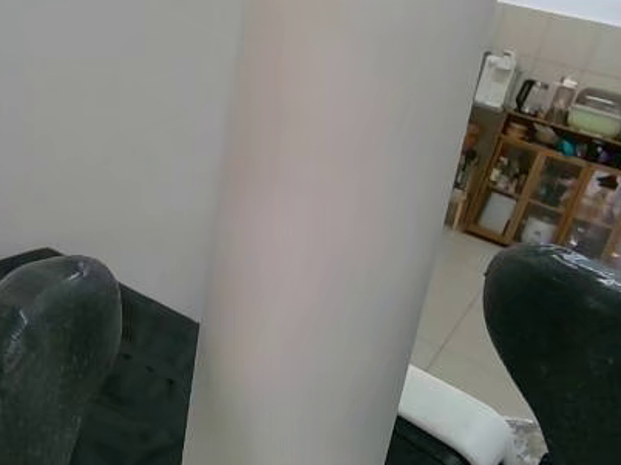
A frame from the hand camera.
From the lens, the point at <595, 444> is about 7.9 centimeters away.
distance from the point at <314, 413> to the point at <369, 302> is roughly 2.0 centimeters
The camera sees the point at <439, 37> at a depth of 8.5 centimeters.
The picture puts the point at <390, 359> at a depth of 10.3 centimeters.
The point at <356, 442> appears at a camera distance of 10.4 centimeters.
